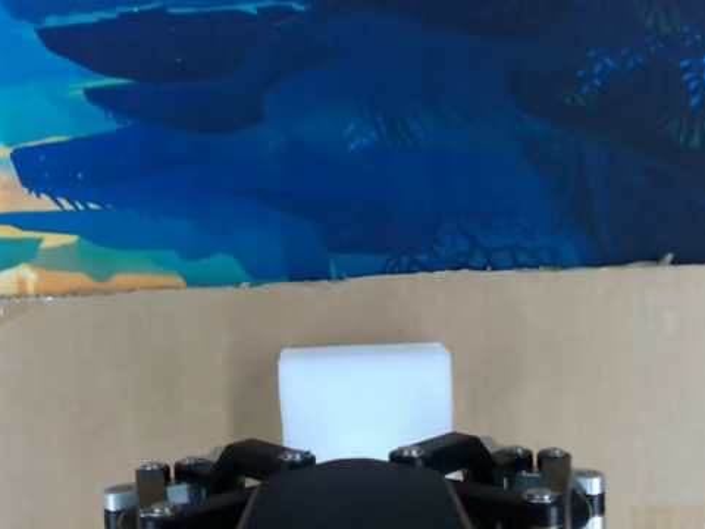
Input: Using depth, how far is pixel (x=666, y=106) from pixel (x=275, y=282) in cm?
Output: 19.2 centimetres
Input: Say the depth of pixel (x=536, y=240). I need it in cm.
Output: 29.9 centimetres
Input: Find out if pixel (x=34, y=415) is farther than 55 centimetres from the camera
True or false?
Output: false
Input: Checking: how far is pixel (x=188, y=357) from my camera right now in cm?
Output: 29.4 centimetres
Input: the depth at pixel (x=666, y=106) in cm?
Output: 29.8 centimetres
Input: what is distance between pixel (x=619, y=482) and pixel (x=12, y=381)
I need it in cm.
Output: 27.5 centimetres
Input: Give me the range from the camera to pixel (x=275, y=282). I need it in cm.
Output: 29.6 centimetres
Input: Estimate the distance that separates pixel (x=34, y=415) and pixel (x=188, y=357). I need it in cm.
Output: 7.2 centimetres
